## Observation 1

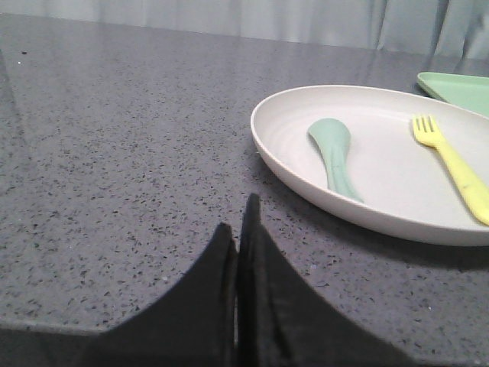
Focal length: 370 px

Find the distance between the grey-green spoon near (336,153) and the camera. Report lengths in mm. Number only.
295
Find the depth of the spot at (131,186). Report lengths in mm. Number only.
250
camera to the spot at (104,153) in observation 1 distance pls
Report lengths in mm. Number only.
286
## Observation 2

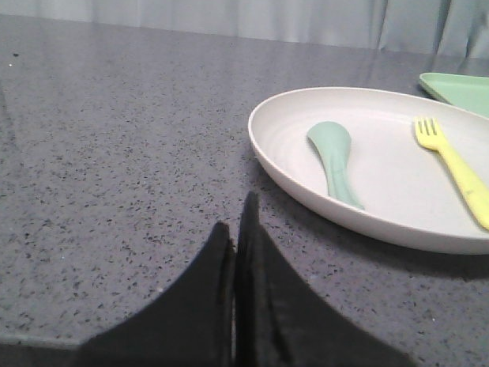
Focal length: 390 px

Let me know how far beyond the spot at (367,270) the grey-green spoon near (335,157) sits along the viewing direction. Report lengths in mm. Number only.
85
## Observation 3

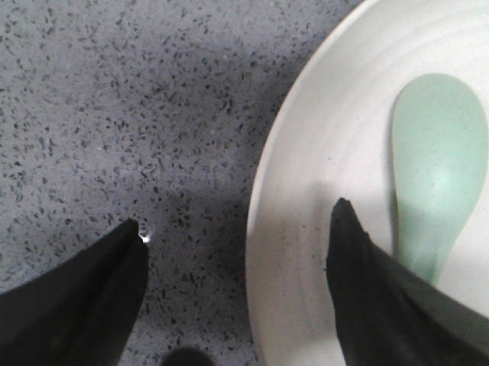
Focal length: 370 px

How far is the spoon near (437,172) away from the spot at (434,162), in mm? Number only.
4
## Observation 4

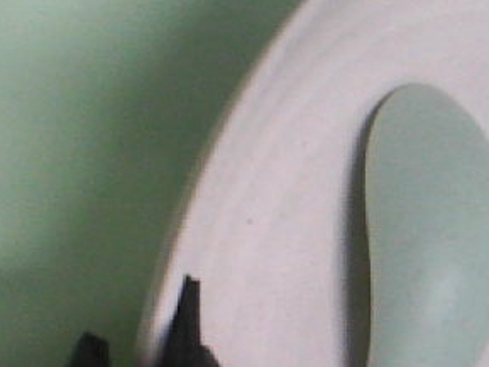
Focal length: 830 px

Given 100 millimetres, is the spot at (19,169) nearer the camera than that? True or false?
False.
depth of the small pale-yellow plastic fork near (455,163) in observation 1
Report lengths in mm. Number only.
296
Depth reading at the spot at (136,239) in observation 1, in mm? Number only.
206
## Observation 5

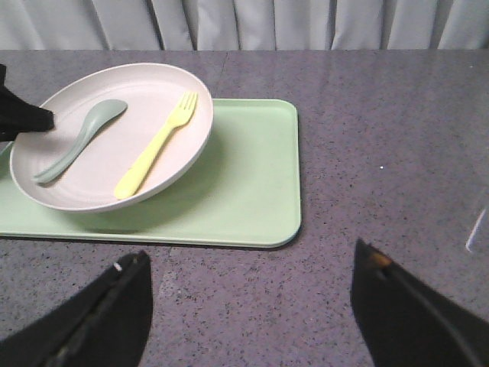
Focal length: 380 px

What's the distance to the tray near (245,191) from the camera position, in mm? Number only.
427
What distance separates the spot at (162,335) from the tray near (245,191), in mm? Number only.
175
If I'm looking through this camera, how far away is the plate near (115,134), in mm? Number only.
481
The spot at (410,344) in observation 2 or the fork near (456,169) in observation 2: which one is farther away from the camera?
fork near (456,169) in observation 2
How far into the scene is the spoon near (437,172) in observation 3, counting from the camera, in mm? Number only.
141
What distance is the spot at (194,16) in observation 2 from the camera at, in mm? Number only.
690
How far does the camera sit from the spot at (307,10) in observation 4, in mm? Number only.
138
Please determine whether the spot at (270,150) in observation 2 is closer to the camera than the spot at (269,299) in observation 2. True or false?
False.
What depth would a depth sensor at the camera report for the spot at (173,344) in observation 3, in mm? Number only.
146
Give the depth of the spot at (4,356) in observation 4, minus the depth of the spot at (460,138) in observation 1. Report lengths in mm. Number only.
-183
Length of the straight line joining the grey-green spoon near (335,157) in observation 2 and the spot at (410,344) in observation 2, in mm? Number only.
151
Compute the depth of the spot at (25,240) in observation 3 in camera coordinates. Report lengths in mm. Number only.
147
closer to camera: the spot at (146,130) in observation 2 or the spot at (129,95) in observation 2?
spot at (146,130) in observation 2
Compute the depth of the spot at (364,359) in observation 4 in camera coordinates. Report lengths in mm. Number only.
183
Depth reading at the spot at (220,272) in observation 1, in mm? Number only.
87
